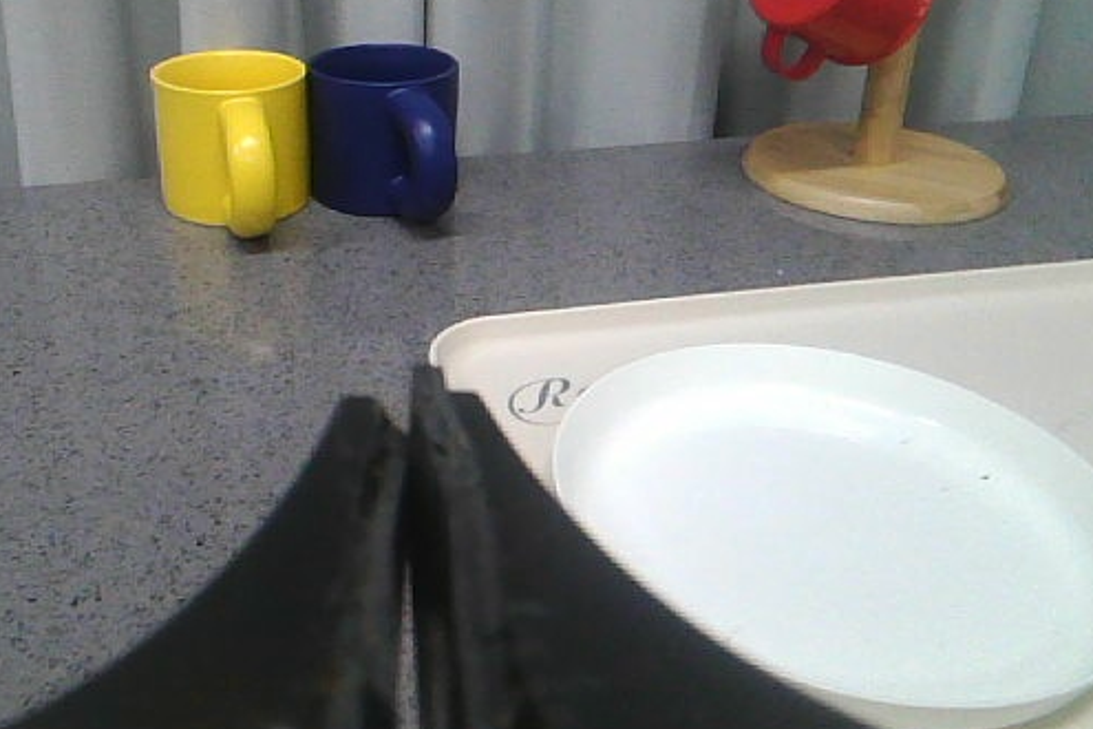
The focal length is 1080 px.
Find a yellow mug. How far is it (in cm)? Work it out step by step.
Location: (232, 118)
Endpoints: (157, 145), (305, 142)
Apparent size = √((305 − 157)² + (145 − 142)²) = 148 px
True size ≈ 8.4 cm
Distance from the camera = focal length × true size ÷ apparent size = 1080 × 8.4 ÷ 148 = 61.3 cm
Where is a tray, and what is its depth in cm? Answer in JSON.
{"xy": [1016, 334], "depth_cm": 49.5}
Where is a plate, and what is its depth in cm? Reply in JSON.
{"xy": [866, 526], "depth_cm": 37.5}
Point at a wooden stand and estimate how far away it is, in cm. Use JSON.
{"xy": [871, 168], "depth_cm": 66.1}
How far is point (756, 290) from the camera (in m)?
0.516
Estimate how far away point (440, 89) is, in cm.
60.9
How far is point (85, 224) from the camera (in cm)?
62.2
